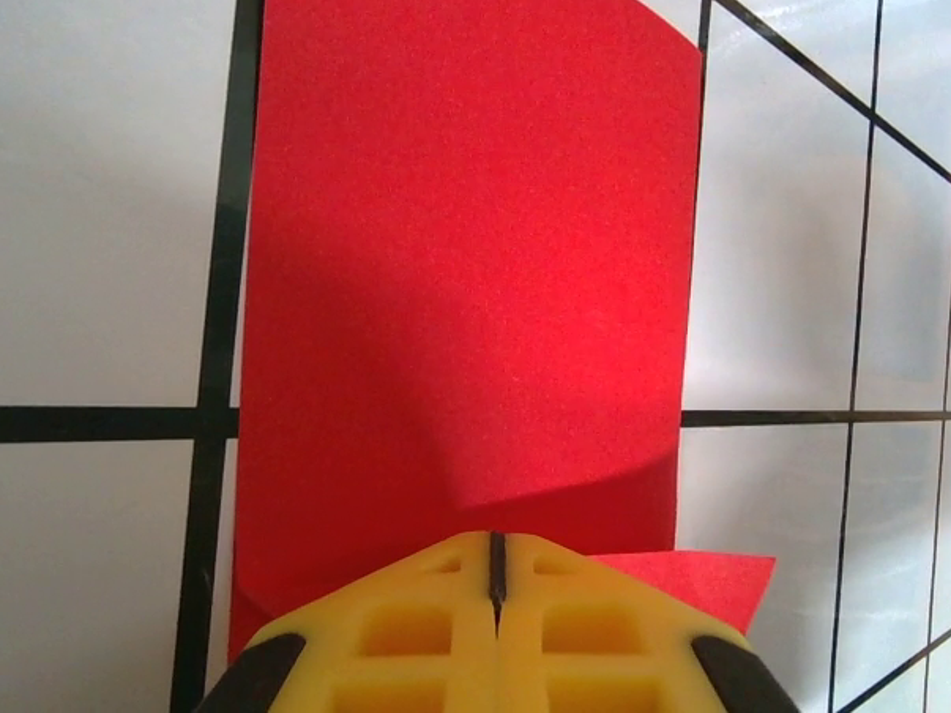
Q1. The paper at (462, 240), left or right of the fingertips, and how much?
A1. 0.6 cm to the left

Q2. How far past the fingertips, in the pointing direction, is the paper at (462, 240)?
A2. approximately 2.9 cm

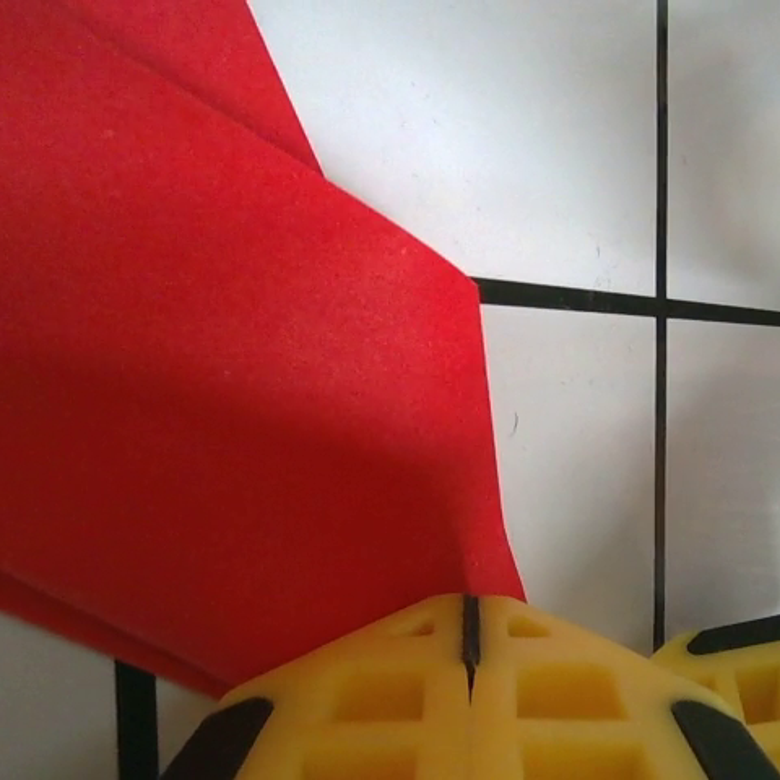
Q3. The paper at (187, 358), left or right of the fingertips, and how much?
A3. 3.1 cm to the left

